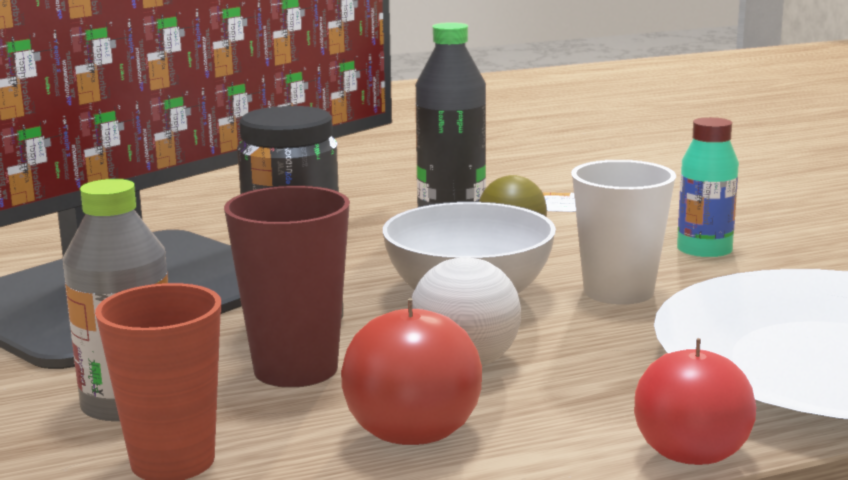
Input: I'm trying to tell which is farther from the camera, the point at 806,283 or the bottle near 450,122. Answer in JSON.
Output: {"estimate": "bottle near 450,122"}
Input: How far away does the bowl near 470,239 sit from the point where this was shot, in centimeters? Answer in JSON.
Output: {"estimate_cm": 94.8}
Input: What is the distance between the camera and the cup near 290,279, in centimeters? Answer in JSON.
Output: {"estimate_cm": 73.3}
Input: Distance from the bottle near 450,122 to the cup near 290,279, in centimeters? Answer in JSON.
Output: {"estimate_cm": 35.0}
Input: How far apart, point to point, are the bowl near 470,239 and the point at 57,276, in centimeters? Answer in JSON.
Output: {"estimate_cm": 31.4}
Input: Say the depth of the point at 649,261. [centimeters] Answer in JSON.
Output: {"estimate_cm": 87.6}
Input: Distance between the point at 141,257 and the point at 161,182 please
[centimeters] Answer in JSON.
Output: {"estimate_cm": 21.9}
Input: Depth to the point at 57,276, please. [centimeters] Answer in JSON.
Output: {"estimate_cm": 92.8}
